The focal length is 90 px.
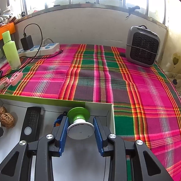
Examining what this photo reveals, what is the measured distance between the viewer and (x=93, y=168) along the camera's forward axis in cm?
8.8

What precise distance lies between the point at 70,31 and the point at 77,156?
52.1 centimetres

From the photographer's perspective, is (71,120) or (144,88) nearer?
(71,120)

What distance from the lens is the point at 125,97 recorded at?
0.587ft

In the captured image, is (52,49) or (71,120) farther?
(52,49)

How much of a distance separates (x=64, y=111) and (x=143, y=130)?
0.455 feet

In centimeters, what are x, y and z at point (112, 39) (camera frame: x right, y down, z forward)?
(12.4, -27.7, 43.4)

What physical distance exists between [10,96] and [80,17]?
0.464 metres

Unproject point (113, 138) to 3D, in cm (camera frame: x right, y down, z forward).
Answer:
(2.2, 4.3, 7.4)

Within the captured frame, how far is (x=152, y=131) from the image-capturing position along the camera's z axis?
4.98 inches

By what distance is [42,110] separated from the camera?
128 mm

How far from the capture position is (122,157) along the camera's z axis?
51 mm

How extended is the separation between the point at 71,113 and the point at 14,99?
0.398 ft

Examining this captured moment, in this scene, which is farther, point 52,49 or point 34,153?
point 52,49

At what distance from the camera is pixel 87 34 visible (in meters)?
0.423

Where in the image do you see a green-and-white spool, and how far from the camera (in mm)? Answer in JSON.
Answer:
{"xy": [79, 121], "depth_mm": 101}

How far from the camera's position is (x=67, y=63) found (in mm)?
261

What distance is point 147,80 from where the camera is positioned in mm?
228
